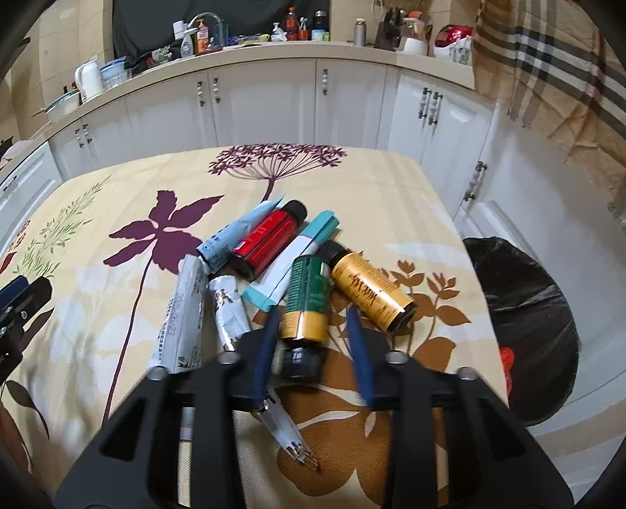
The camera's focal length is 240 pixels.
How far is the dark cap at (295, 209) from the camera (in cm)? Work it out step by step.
True span ≈ 1.8 cm
Edge pixels: (287, 202), (305, 218)
Apparent span = √((305 - 287)² + (218 - 202)²) = 24 px
Depth = focal length · true span / apparent span = 240 · 1.8 / 24 = 18.0 cm
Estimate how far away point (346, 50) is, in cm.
68.4
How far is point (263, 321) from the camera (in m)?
0.138
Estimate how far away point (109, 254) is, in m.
0.170
